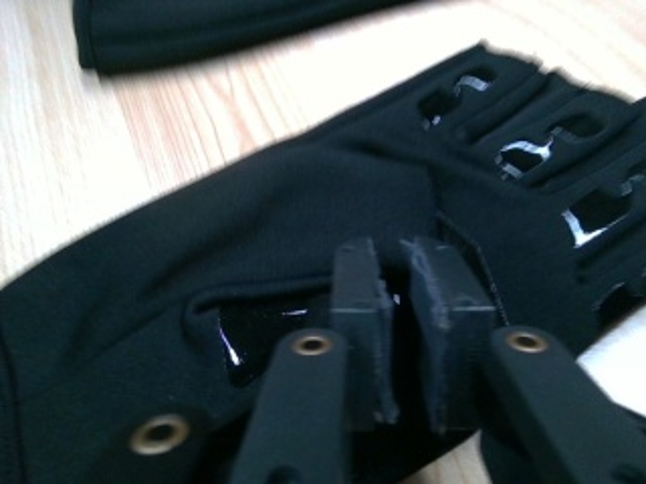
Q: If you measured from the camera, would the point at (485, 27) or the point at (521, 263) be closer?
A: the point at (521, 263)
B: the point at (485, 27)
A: A: the point at (521, 263)
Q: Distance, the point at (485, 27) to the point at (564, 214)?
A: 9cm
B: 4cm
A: A: 9cm
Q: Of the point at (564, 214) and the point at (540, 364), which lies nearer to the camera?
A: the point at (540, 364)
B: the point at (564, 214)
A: A: the point at (540, 364)
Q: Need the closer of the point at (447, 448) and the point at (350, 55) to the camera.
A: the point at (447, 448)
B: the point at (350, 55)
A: A: the point at (447, 448)
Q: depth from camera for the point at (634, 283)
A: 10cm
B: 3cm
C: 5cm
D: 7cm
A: A: 10cm
